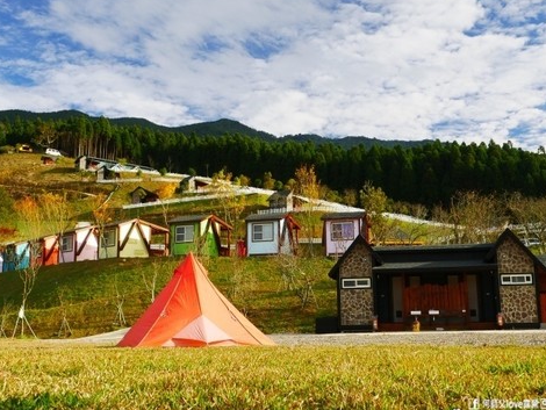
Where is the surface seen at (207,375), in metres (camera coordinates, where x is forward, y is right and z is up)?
(4.11, -0.49, -1.28)

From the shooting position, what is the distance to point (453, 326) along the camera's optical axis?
81.6 ft

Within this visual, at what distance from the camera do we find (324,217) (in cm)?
4364

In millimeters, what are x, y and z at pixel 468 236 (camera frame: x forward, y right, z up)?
(42364, 15276, -2447)

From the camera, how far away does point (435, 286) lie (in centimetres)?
2556

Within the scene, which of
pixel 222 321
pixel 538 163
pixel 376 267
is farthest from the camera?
pixel 538 163

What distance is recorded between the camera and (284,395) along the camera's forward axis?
121 inches

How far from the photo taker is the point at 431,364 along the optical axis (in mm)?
5299

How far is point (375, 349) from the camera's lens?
30.6ft

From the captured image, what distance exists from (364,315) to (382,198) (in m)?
25.8

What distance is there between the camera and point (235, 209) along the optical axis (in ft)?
196

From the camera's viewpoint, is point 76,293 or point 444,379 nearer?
point 444,379

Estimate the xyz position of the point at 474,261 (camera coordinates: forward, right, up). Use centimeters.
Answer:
(2507, 930, -262)

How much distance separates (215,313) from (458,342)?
7.20 metres

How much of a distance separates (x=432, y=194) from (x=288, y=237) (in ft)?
129

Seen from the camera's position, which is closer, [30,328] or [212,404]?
[212,404]

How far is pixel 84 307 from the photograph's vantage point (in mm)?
30976

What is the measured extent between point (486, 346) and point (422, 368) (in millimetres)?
7007

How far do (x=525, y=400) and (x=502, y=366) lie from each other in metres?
2.34

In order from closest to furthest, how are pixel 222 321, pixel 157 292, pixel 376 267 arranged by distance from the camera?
pixel 222 321 → pixel 376 267 → pixel 157 292

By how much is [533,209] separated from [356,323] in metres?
28.3

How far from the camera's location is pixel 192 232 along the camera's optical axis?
44.9 meters

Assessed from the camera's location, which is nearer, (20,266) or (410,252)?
(410,252)
